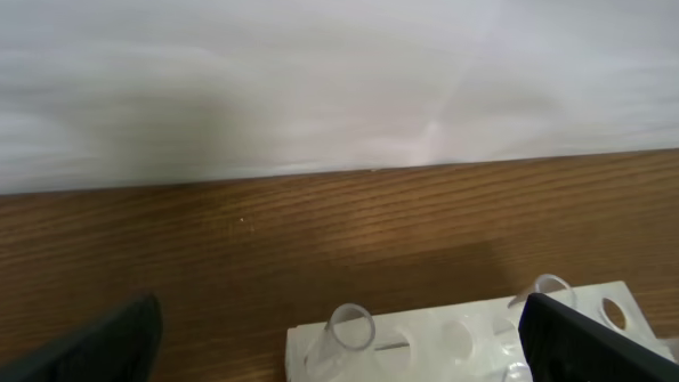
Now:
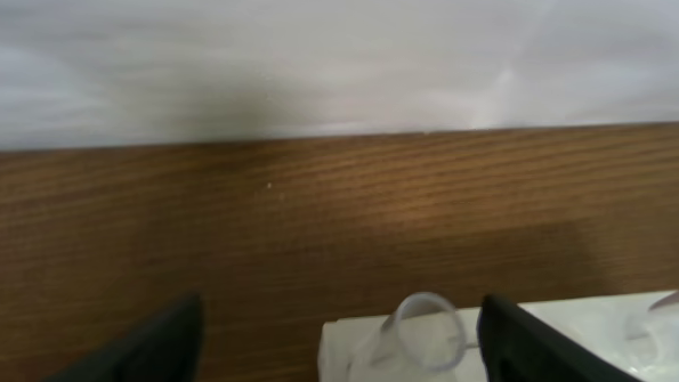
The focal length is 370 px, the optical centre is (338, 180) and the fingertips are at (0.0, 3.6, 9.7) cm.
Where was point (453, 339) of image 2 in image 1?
[368, 333]
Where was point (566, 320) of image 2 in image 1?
[457, 320]
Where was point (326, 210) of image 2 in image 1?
[291, 239]
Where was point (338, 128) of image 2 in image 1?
[299, 168]
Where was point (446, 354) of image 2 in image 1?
[363, 341]
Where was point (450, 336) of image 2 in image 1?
[366, 332]
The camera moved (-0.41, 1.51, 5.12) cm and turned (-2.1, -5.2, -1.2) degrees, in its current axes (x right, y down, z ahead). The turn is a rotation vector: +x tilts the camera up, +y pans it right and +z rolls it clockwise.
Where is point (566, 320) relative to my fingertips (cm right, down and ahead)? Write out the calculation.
Match in image 1: (457, 320)
Lens distortion: small
Corrected for the turn = (457, 320) rotated by (2.1, 5.2, 1.2) degrees = (490, 312)
Parallax in x = 490 - 566 = -76 px
Pixels from centre = 490 - 338 = 152 px
Depth = (focal length · move right - pixels from centre · move ahead) / parallax = (370 · (-0.41) - 152 · 5.12) / (-76) = (-151.7 - 778.24) / (-76) = -929.94 / (-76) = 12.2 cm
Right of the camera = (x - centre x) · depth / focal length = (566 - 338) · 12.2 / 370 = 7.5 cm
Down from the camera = (y - centre y) · depth / focal length = (320 - 180) · 12.2 / 370 = 4.6 cm
From the fingertips = (right, down, depth) - fingertips = (7.5, 4.6, 12.2) - (0.0, 3.6, 9.7) = (7.5, 1.0, 2.5) cm
Would the fingertips close on that exact spot? no
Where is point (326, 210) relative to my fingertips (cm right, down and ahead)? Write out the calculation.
Match in image 1: (291, 239)
Lens distortion: small
Corrected for the turn = (291, 239) rotated by (2.1, 5.2, 1.2) degrees = (324, 224)
Parallax in y = 224 - 210 = 14 px
Pixels from centre = 224 - 180 = 44 px
Depth = (focal length · move down - pixels from centre · move ahead) / parallax = (370 · 1.51 - 44 · 5.12) / 14 = (558.7 - 225.28) / 14 = 333.42 / 14 = 23.8 cm
Right of the camera = (x - centre x) · depth / focal length = (326 - 338) · 23.8 / 370 = -0.8 cm
Down from the camera = (y - centre y) · depth / focal length = (210 - 180) · 23.8 / 370 = 1.9 cm
From the fingertips = (right, down, depth) - fingertips = (-0.8, 1.9, 23.8) - (0.0, 3.6, 9.7) = (-0.8, -1.7, 14.1) cm
Would the fingertips close on that exact spot? no
